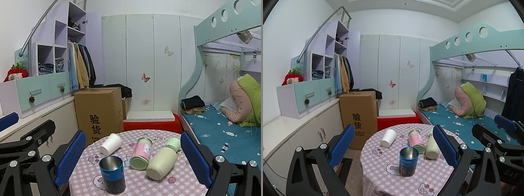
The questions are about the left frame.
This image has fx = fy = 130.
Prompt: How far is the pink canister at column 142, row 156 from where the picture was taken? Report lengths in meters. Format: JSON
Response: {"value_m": 0.412}

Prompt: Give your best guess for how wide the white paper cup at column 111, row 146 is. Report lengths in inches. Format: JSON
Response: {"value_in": 2.5}

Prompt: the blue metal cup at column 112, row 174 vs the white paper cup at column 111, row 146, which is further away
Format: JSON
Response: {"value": "white paper cup"}

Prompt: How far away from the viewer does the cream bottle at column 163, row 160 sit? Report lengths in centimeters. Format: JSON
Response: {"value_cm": 37.4}

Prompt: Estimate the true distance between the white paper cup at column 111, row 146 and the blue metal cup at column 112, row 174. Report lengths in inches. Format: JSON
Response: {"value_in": 8.8}

